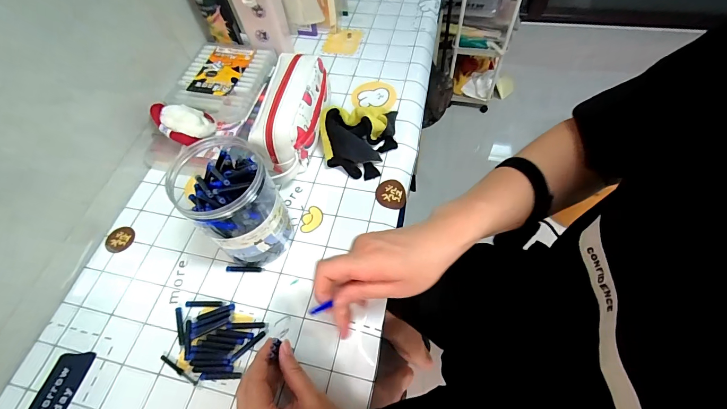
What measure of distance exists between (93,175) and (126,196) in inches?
2.18

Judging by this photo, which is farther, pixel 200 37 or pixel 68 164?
pixel 200 37

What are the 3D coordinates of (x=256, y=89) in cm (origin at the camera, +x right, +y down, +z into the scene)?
(-18.5, -19.8, 58.0)

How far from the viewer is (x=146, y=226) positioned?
496mm

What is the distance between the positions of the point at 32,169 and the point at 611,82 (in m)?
2.176

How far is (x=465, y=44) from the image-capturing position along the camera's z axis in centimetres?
136.9

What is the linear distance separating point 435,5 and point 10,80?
2.405 feet

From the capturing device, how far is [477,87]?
60.59 inches

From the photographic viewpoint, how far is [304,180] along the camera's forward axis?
52.0 centimetres

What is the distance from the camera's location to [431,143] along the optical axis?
5.456ft

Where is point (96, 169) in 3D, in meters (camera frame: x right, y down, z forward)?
(-0.389, -0.051, 0.491)

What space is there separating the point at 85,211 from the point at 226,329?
288 mm

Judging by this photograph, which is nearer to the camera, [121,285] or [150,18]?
[121,285]

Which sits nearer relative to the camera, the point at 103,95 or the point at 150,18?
the point at 103,95

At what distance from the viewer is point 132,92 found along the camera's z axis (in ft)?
1.663

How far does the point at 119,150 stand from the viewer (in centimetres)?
51.0

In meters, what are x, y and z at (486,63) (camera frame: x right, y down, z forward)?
(0.575, -0.657, 1.570)

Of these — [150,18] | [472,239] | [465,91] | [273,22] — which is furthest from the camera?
[465,91]

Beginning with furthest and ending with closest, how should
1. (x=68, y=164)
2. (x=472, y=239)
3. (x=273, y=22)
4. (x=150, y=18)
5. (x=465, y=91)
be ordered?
1. (x=465, y=91)
2. (x=273, y=22)
3. (x=150, y=18)
4. (x=68, y=164)
5. (x=472, y=239)

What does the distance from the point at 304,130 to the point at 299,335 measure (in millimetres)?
275

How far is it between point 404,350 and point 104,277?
732 millimetres

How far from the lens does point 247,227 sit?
36.6 centimetres

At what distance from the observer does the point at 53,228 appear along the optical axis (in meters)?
0.461
